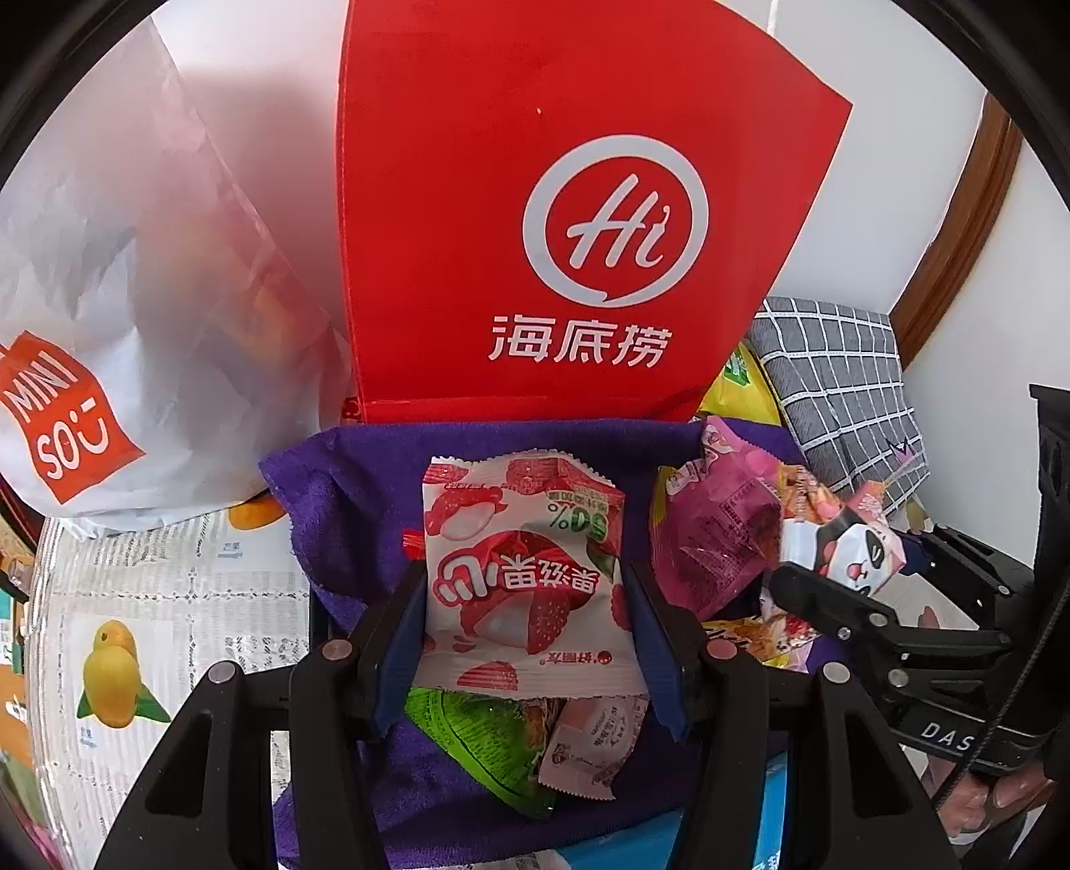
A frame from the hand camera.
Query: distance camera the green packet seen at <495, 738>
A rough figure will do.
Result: 12 cm
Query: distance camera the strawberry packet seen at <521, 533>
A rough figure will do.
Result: 11 cm
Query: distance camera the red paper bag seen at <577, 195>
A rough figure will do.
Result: 13 cm
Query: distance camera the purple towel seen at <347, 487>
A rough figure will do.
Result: 19 cm
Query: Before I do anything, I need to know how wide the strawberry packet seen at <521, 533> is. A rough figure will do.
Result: 5 cm
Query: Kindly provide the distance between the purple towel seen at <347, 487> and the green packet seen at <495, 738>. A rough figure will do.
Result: 14 cm
